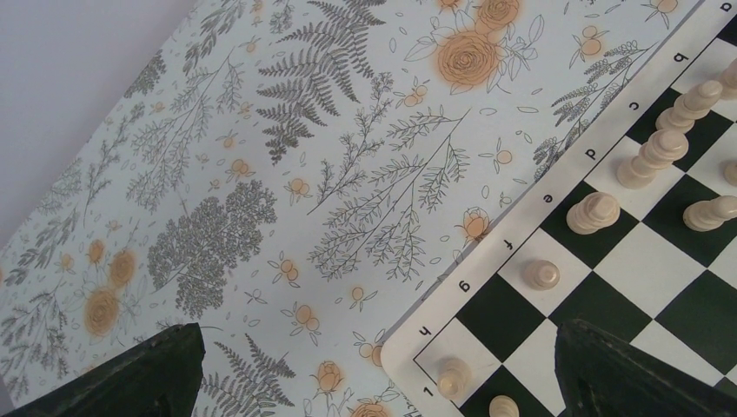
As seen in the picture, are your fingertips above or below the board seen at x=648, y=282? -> In the picture, the fingertips are below the board seen at x=648, y=282.
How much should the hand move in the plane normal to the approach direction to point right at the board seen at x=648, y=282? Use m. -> It's 0.148m to the right and 0.051m down in the gripper's frame.
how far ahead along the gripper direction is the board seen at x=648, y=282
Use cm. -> 9.7cm from the fingertips.
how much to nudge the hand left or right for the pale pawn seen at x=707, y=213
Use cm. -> It's 16.7cm to the right.
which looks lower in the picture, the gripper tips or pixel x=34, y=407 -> Pixel x=34, y=407 is lower in the picture.
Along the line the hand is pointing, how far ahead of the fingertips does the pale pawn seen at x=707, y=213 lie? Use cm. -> I'd say 9.9cm.
